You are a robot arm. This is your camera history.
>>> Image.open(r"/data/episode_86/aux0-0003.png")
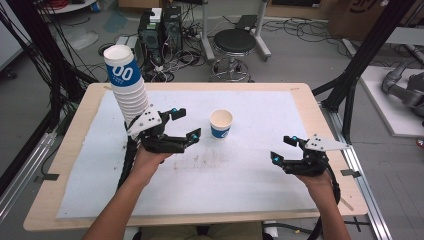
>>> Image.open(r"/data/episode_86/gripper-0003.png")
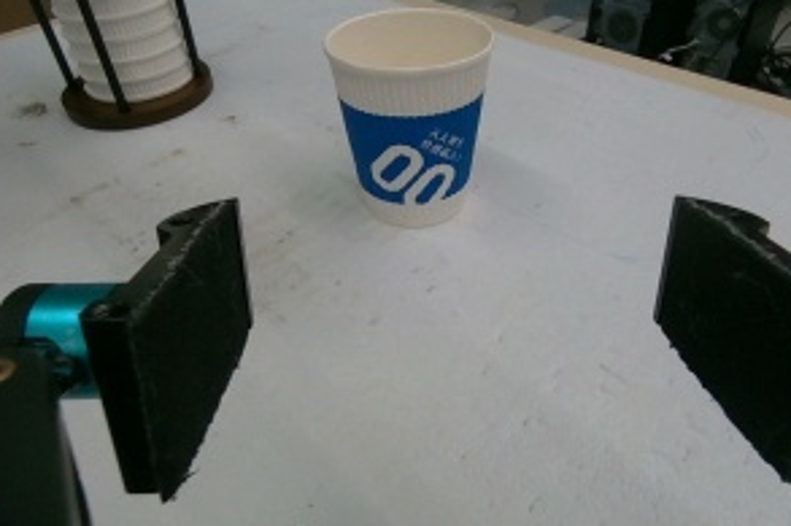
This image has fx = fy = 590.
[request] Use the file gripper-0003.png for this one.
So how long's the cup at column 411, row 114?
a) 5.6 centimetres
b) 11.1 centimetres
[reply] b)
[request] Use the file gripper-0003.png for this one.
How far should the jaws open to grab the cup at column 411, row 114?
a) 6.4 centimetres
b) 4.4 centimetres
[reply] a)
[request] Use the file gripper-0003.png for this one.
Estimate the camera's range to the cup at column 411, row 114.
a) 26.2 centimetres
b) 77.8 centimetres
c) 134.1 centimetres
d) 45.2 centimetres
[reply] a)
